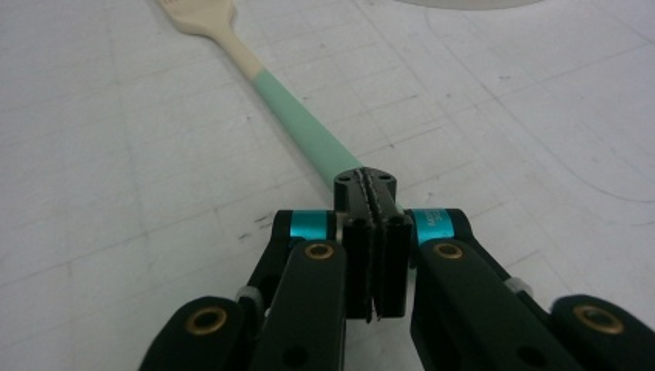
- What's the z-distance of the spatula @ column 298, row 127 from the camera?
- 13.4cm
- Does pixel column 130, row 255 or pixel column 467, row 132 sit farther from the camera?
- pixel column 467, row 132
- Judging from the image, how far is pixel column 461, row 81 from the spatula @ column 298, row 127?
- 7.9cm
- How far off is pixel column 444, row 118 from pixel column 467, row 132?
- 1.1cm
